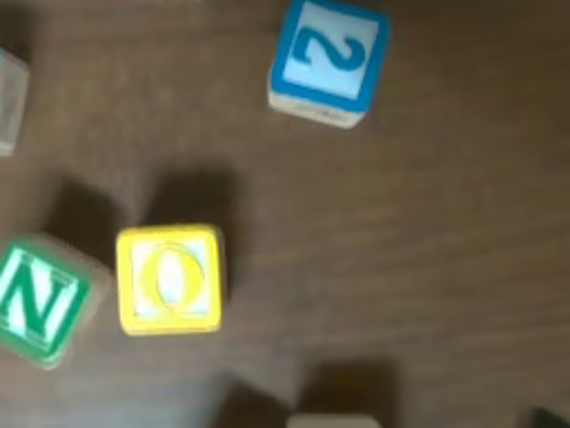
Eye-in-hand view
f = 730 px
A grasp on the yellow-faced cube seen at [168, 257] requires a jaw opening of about 31 millimeters.
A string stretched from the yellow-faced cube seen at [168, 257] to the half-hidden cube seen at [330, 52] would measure 78 millimeters.
